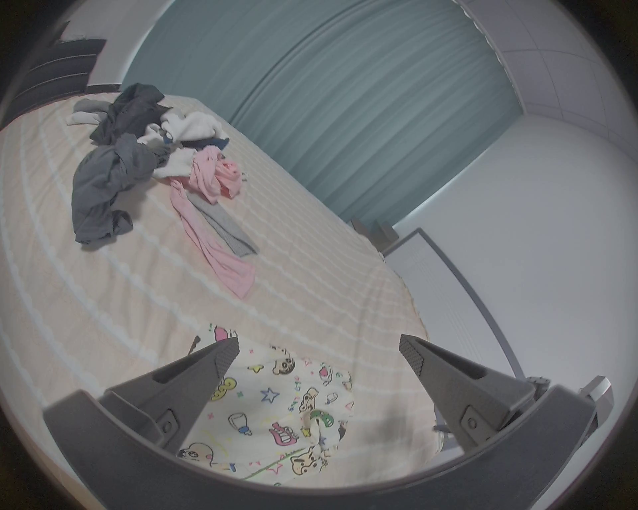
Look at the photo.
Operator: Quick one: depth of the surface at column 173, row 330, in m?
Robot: 0.186 metres.
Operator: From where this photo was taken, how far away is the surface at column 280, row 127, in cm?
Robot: 114.9 centimetres.
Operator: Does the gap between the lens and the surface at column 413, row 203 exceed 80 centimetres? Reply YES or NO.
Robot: YES.
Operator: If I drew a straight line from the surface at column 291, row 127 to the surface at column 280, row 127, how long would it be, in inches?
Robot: 3.4 inches.
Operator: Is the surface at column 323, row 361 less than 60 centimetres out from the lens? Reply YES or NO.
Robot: YES.
